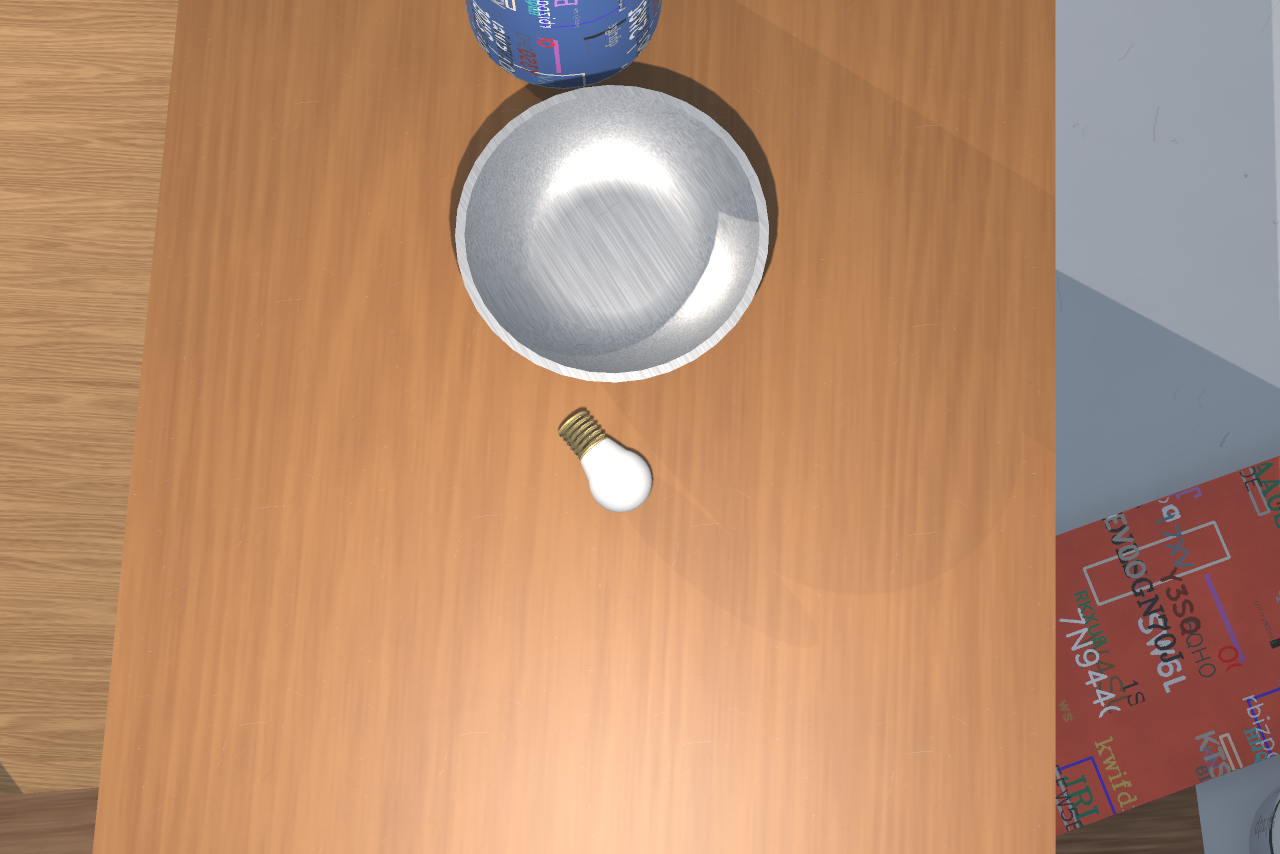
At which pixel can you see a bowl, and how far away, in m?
(612, 233), 0.770 m

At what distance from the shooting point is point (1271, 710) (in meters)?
1.12

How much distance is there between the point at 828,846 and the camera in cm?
72.4

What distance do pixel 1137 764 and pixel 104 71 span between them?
113.5 cm

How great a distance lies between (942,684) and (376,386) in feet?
0.67

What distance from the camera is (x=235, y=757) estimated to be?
732mm

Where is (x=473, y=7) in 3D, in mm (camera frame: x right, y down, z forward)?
(-54, -135, 757)

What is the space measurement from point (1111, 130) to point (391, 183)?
54.4cm

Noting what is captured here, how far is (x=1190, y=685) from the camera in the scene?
112.5 cm

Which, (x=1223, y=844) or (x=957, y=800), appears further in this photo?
(x=1223, y=844)

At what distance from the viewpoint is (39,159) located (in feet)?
6.21

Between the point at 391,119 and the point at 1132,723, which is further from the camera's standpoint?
the point at 1132,723

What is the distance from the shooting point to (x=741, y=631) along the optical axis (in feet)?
2.43

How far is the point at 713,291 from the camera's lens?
29.85 inches

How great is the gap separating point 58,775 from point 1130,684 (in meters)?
0.94

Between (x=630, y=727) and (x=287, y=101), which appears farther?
(x=287, y=101)

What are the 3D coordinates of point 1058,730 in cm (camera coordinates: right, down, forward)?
(20.0, 14.5, 112.1)

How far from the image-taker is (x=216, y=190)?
0.78 m
